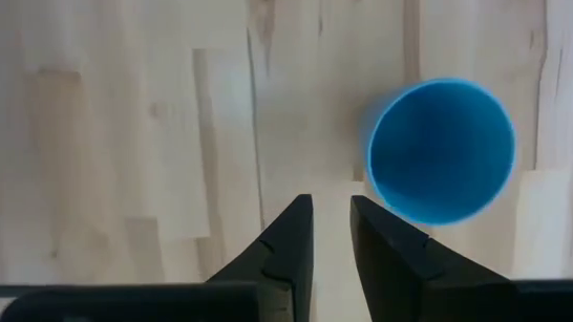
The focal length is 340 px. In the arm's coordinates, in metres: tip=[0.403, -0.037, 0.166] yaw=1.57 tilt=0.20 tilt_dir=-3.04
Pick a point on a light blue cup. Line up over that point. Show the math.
Light blue cup: pixel (438, 129)
Spot straight below the gripper: (324, 140)
Offset right in the picture ≈ 0.083 m
Offset up in the picture ≈ 0.012 m
Picture right, in the arm's axes = (cos(yaw), sin(yaw)) = (cos(1.57), sin(1.57)) = (0.001, 1.000)
Picture up, in the arm's axes = (-sin(yaw), cos(yaw)) = (-1.000, 0.001)
Move = offset right × picture right + offset up × picture up = 0.083 × (0.001, 1.000) + 0.012 × (-1.000, 0.001) = (-0.012, 0.083) m
New position = tip + move = (0.403, -0.037) + (-0.012, 0.083) = (0.391, 0.046) m
Length of the move = √((-0.012)² + 0.083²) = 0.084 m
Lined up already (within 0.02 m)? 0.084 ≥ 0.02, so no
